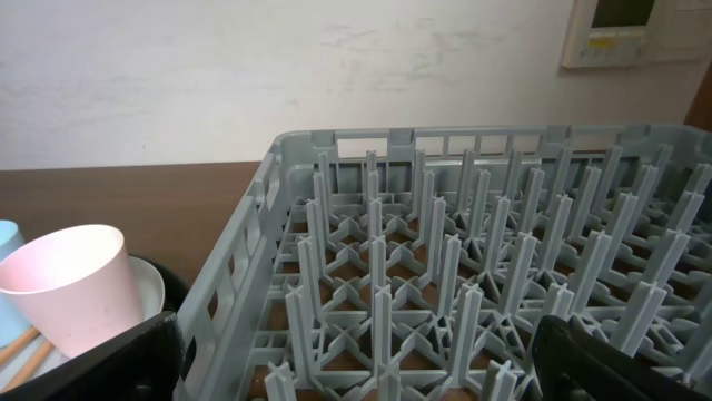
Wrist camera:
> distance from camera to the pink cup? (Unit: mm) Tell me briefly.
The depth of the pink cup is 236 millimetres.
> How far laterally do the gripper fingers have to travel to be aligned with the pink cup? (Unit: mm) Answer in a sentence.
Seen from the wrist camera, the pink cup is offset from the fingertips by 191 millimetres to the left.
